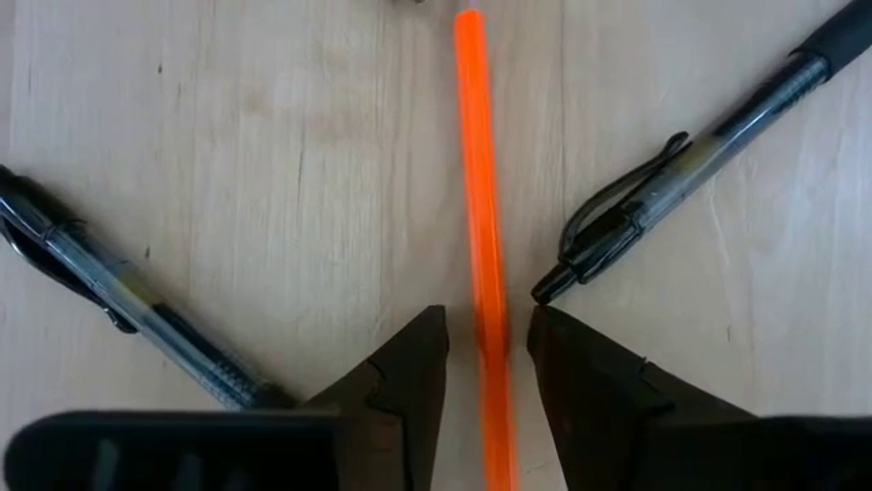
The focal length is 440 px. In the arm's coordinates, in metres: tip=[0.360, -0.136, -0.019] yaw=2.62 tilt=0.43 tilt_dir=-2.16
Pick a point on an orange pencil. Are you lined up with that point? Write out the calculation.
Orange pencil: at (488, 291)
Going straight down, the gripper lands at: (480, 327)
Offset right in the image: about -0.001 m
Offset up in the image: about 0.009 m
Image right, in the arm's axes = (cos(yaw), sin(yaw)) = (cos(2.62), sin(2.62)) = (-0.867, 0.498)
Image up, in the arm's axes = (-sin(yaw), cos(yaw)) = (-0.498, -0.867)
Move = offset right * image right + offset up * image up = -0.001 * (-0.867, 0.498) + 0.009 * (-0.498, -0.867) = (-0.004, -0.008) m
Goal = tip + move = (0.360, -0.136) + (-0.004, -0.008) = (0.356, -0.144) m
Length of the move = sqrt((-0.004)^2 + (-0.008)^2) = 0.009 m
Lined up (within 0.02 m)? 0.009 < 0.02, so yes
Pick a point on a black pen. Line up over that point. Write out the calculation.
Black pen: at (44, 231)
Going straight down, the gripper lands at: (480, 327)
Offset right in the image: about -0.094 m
Offset up in the image: about 0.022 m
Image right, in the arm's axes = (cos(yaw), sin(yaw)) = (cos(2.62), sin(2.62)) = (-0.867, 0.498)
Image up, in the arm's axes = (-sin(yaw), cos(yaw)) = (-0.498, -0.867)
Move = offset right * image right + offset up * image up = -0.094 * (-0.867, 0.498) + 0.022 * (-0.498, -0.867) = (0.071, -0.066) m
Goal = tip + move = (0.360, -0.136) + (0.071, -0.066) = (0.431, -0.202) m
Length of the move = sqrt(0.071^2 + (-0.066)^2) = 0.097 m
Lined up before moving (within 0.02 m)? 0.097 >= 0.02, so no
